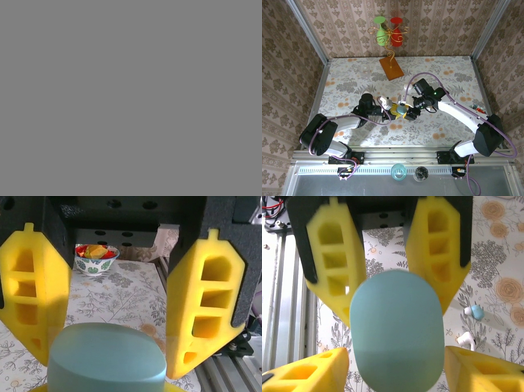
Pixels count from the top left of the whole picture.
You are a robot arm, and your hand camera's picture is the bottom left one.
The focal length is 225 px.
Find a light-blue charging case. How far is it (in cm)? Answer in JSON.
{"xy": [105, 380], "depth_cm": 6.0}
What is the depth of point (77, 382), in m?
0.062
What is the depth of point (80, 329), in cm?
9.1
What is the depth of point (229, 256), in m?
0.085
